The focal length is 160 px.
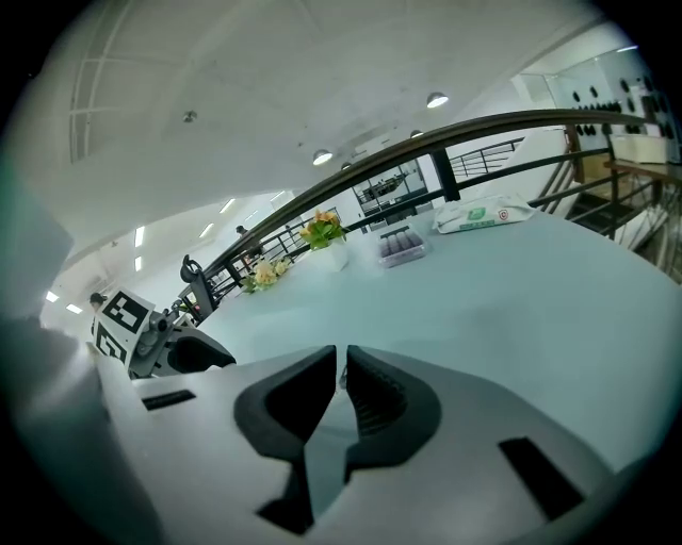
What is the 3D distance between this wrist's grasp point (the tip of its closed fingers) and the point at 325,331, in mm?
110

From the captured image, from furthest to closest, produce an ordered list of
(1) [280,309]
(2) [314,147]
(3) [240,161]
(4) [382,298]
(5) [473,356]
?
(2) [314,147] > (3) [240,161] > (1) [280,309] > (4) [382,298] > (5) [473,356]

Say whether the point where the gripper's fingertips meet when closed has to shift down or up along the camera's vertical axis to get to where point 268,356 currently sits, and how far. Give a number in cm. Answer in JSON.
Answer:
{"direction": "down", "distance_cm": 7.7}

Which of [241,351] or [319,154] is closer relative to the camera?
[241,351]

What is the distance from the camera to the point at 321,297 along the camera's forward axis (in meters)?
0.305

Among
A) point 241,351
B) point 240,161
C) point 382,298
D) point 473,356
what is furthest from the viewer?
point 240,161

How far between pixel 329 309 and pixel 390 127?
6343 mm

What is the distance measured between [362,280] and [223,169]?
11.739ft

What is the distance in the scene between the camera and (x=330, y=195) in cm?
65.6

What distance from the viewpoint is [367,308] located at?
0.708ft

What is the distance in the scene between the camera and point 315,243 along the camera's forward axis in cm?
35.9

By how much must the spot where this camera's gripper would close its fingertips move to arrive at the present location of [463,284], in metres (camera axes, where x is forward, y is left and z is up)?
(0.059, -0.152, 0.034)

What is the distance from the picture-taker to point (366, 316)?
20.1 centimetres

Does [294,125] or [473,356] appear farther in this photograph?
[294,125]

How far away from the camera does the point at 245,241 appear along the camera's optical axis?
87.3 centimetres

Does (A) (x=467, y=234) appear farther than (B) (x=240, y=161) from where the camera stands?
No

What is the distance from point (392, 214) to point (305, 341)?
2.006ft

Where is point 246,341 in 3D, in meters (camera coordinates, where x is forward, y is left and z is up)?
(0.275, 0.188, -0.143)

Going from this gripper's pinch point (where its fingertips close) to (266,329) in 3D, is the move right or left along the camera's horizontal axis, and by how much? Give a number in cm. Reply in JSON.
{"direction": "left", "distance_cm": 13.8}

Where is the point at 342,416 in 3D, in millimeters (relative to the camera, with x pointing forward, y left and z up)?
(101, -1, -118)

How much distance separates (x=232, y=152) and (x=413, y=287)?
3.872 metres

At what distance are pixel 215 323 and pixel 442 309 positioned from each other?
0.683 metres

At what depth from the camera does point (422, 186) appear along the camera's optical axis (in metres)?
5.514

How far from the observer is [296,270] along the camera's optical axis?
57.3 centimetres

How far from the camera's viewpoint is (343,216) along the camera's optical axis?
652.3 centimetres

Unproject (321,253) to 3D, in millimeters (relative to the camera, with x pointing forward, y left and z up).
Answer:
(366, 47, 34)

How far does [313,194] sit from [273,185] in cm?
385.1
